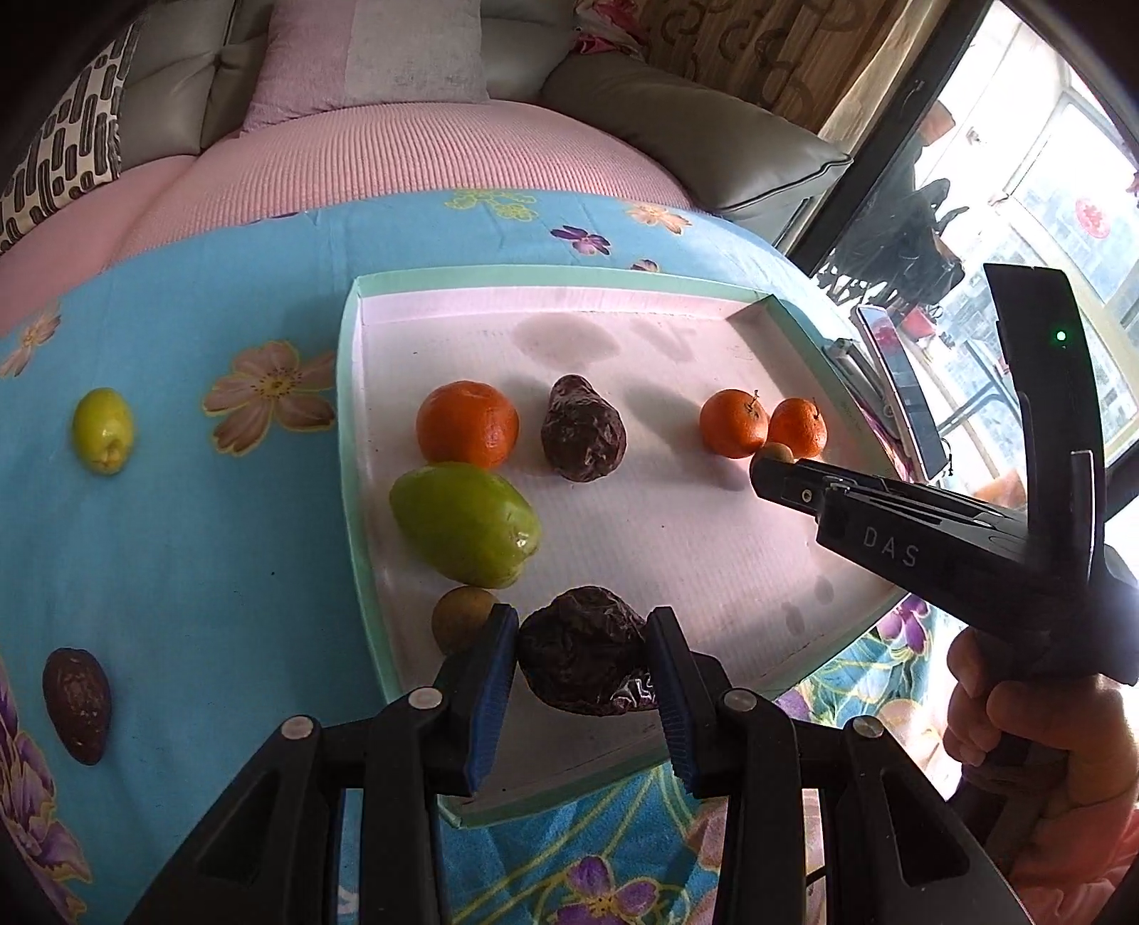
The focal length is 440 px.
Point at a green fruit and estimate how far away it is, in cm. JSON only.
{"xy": [460, 515], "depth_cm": 12.6}
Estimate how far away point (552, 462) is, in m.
0.17
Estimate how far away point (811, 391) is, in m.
0.27
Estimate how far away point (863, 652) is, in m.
0.19
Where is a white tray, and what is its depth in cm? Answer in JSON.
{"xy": [678, 531], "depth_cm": 18.8}
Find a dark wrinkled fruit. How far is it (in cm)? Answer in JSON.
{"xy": [583, 657], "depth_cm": 10.4}
